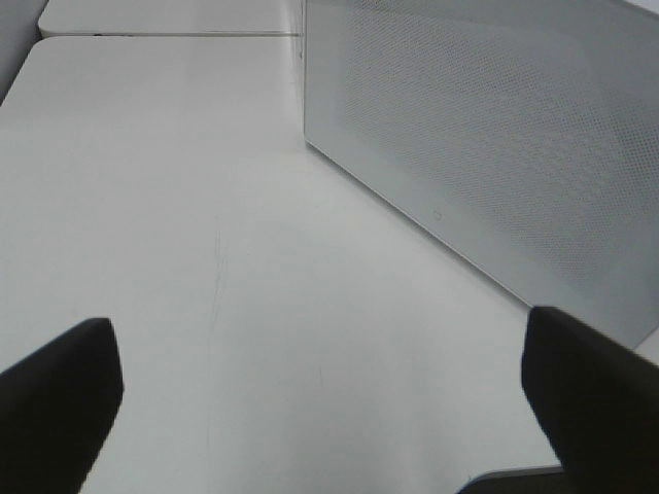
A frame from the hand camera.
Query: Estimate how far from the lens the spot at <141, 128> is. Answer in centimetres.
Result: 56.2cm
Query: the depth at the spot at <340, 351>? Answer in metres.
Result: 0.393m
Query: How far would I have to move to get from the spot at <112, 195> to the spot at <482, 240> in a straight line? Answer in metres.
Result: 0.347m
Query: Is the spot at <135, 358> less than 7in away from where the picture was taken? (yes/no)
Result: no
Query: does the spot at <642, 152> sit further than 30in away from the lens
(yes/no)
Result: no
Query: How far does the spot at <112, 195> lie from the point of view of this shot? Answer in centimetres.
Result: 49.6cm
